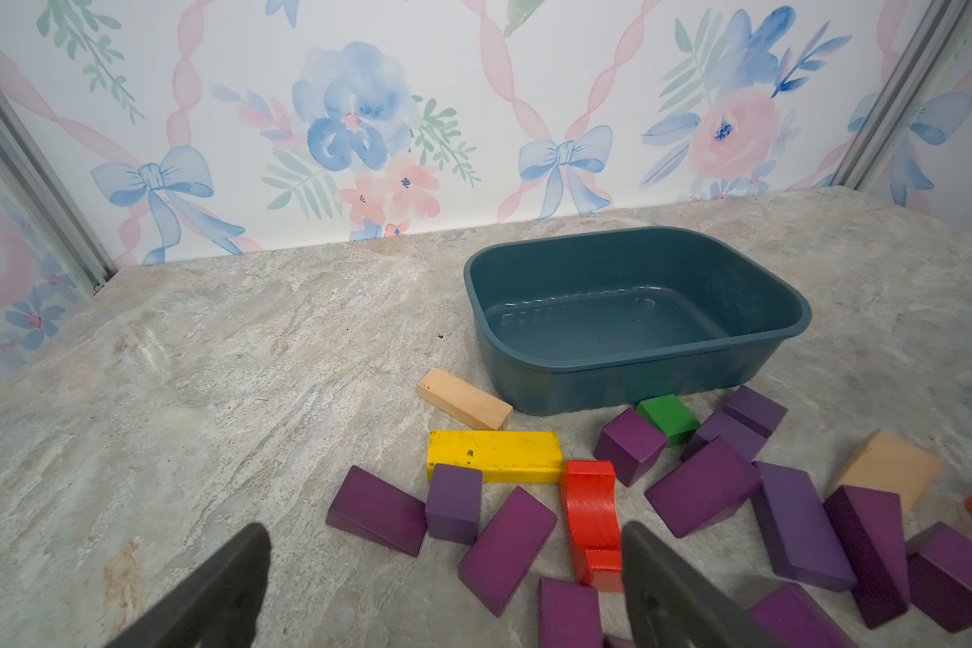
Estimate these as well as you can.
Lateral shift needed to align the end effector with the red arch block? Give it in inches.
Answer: From here, 3.3 in to the right.
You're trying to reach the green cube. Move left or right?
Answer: Right, that's it.
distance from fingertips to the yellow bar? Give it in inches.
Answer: I estimate 6.0 in.
